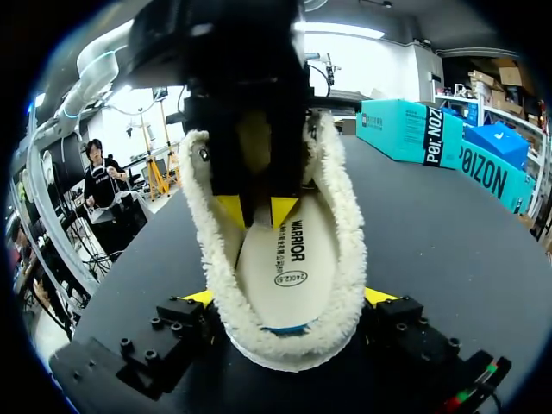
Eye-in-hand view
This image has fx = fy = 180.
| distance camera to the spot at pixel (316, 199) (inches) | 5.3 |
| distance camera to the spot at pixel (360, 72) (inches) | 84.0 |
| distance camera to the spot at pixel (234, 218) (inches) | 5.4 |
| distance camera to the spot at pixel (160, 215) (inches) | 8.9 |
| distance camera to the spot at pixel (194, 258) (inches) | 5.8 |
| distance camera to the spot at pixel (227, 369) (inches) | 2.7 |
